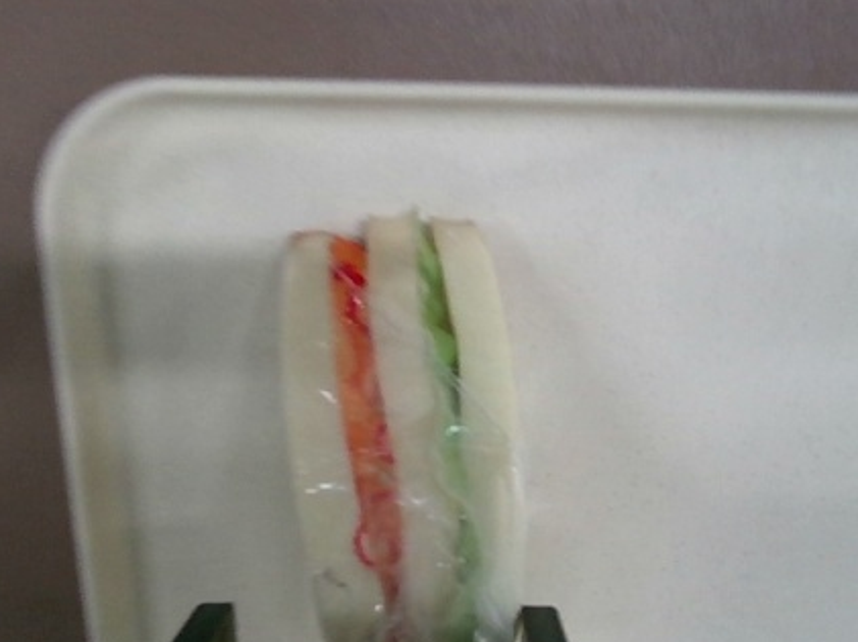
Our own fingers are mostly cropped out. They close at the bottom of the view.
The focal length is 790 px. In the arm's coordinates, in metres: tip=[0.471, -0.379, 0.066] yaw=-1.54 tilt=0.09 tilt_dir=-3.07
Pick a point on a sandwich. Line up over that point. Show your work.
Sandwich: pixel (404, 561)
Going straight down, the gripper lands at: (381, 638)
Error right in the picture ~ 0.006 m
Error up in the picture ~ 0.020 m
Picture right, in the arm's axes = (cos(yaw), sin(yaw)) = (cos(-1.54), sin(-1.54)) = (0.031, -1.000)
Picture up, in the arm's axes = (-sin(yaw), cos(yaw)) = (1.000, 0.031)
Move = error right * picture right + error up * picture up = 0.006 * (0.031, -1.000) + 0.020 * (1.000, 0.031) = (0.020, -0.005) m
New position = tip + move = (0.471, -0.379) + (0.020, -0.005) = (0.491, -0.384) m
Distance to move = sqrt(0.020**2 + (-0.005)**2) = 0.021 m
Lined up before the move (within 0.02 m)? 0.021 >= 0.02, so no
